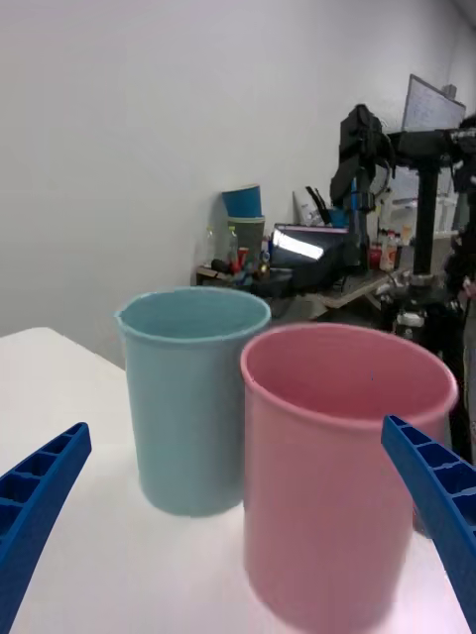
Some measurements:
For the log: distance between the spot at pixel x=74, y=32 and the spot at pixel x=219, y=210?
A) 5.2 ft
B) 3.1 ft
B
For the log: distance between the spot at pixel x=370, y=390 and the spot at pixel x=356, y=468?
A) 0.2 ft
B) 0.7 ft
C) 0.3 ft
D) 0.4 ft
D
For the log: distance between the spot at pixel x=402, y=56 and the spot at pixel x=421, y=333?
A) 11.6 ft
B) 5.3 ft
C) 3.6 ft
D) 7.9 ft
A
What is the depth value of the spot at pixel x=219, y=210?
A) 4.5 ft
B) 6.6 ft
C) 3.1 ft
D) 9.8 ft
B
